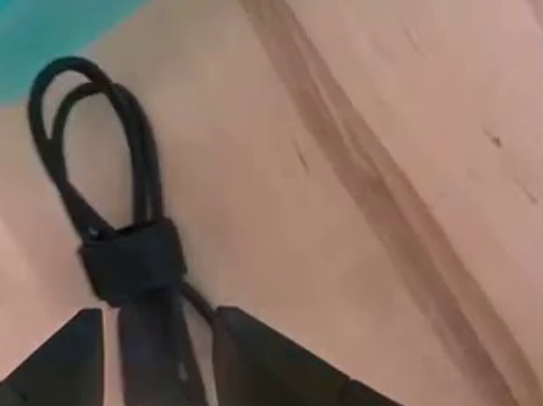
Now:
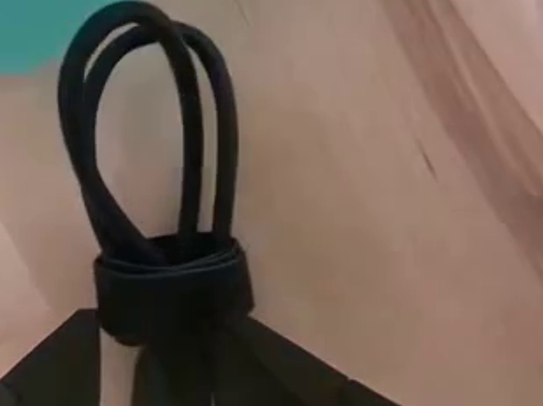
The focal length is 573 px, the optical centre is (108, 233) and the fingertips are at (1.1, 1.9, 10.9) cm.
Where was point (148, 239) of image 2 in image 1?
[117, 231]
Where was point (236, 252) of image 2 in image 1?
[173, 230]
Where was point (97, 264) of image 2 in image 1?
[80, 253]
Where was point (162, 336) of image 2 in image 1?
[134, 298]
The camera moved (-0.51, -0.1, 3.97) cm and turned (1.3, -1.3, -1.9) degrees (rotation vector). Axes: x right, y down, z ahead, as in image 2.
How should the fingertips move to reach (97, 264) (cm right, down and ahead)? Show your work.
In image 1: (80, 253)
Lens distortion: small
Without the rotation = (80, 253) rotated by (-1.3, 1.3, 1.9) degrees = (92, 265)
Disparity in x = 92 - 97 = -5 px, too small to triangulate
Estimated depth: about 10.1 cm
Right of the camera = (x - centre x) * depth / focal length = (97 - 108) * 10.1 / 573 = -0.2 cm
Down from the camera = (y - centre y) * depth / focal length = (264 - 233) * 10.1 / 573 = 0.5 cm
Offset = (right, down, depth) - fingertips = (-0.2, 0.5, 10.1) - (1.1, 1.9, 10.9) = (-1.3, -1.4, -0.8) cm
Between the fingers? maybe
